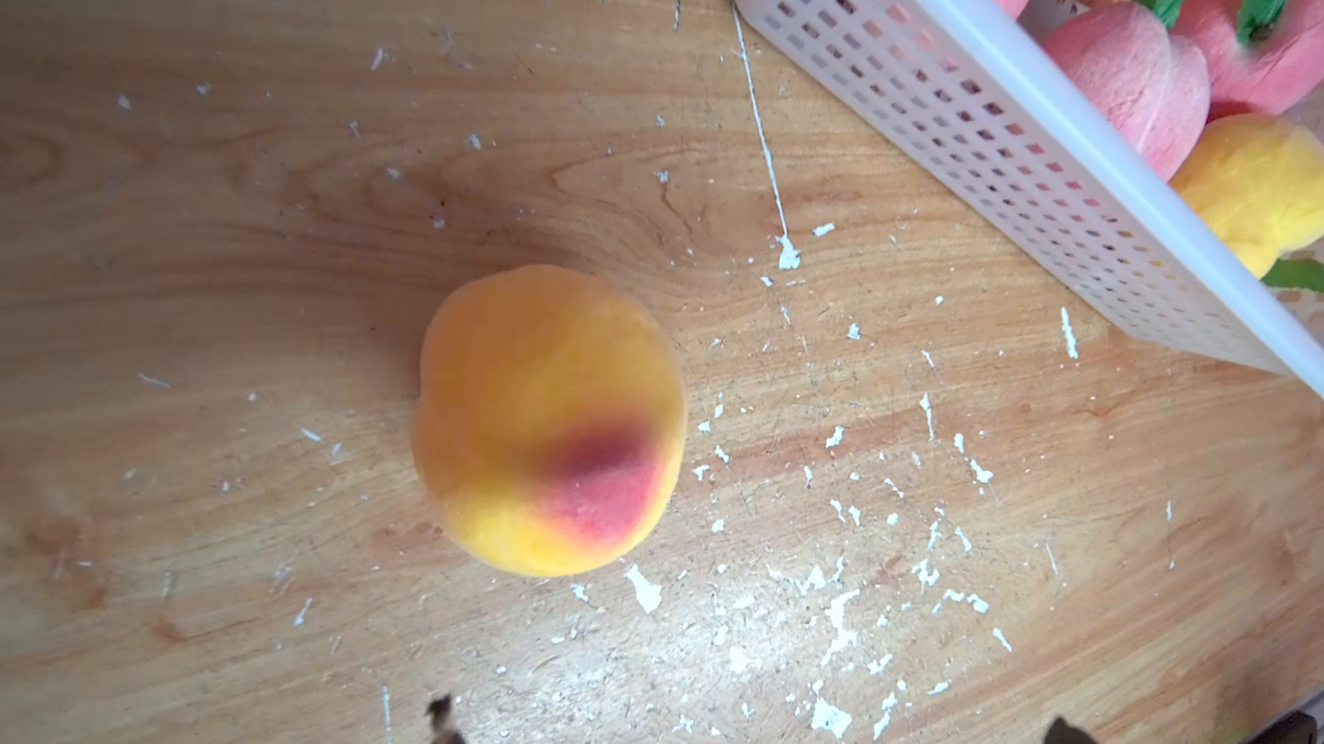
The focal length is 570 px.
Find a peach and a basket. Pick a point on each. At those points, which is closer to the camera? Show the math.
Peach: pixel (550, 409), depth ≈ 13.2 cm
Basket: pixel (879, 15), depth ≈ 16.6 cm
Depths: 13.2 < 16.6
Answer: peach
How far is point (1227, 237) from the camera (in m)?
0.245
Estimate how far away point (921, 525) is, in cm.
27.7
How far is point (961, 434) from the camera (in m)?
0.282
